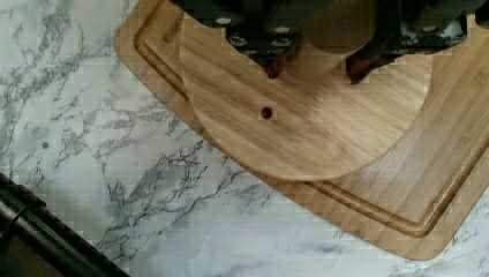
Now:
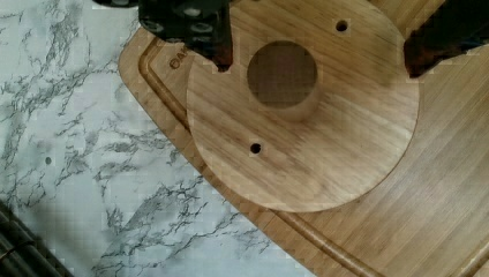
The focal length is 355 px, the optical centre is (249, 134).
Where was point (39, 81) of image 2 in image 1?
[33, 70]
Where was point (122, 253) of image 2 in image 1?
[127, 225]
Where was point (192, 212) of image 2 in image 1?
[193, 177]
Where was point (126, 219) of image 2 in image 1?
[128, 192]
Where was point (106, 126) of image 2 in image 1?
[103, 106]
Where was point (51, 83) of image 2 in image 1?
[45, 71]
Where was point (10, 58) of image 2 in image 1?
[2, 51]
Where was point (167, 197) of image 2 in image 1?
[168, 166]
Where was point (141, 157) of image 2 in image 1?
[139, 131]
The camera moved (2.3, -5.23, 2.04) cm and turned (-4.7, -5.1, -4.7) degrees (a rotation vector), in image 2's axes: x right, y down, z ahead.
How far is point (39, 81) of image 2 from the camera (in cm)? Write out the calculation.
Match in image 1: (33, 70)
Lens distortion: small
Without the rotation = (33, 70) rotated by (4.7, 5.1, 4.7) degrees = (77, 27)
Disparity in y = 27 - 81 = -54 px
Pixels from centre = 27 - 134 = -107 px
Depth = (focal length · move down - pixels from centre · move ahead) / disparity = (355 · (-5.23) - (-107) · 2.04) / (-54) = (-1856.65 - (-218.28)) / (-54) = -1638.37 / (-54) = 30.3 cm
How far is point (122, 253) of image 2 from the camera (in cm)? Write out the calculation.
Match in image 1: (127, 225)
Lens distortion: small
Without the rotation = (127, 225) rotated by (4.7, 5.1, 4.7) degrees = (157, 184)
Disparity in y = 184 - 253 = -69 px
Pixels from centre = 184 - 134 = 50 px
Depth = (focal length · move down - pixels from centre · move ahead) / disparity = (355 · (-5.23) - 50 · 2.04) / (-69) = (-1856.65 - 102) / (-69) = -1958.65 / (-69) = 28.4 cm
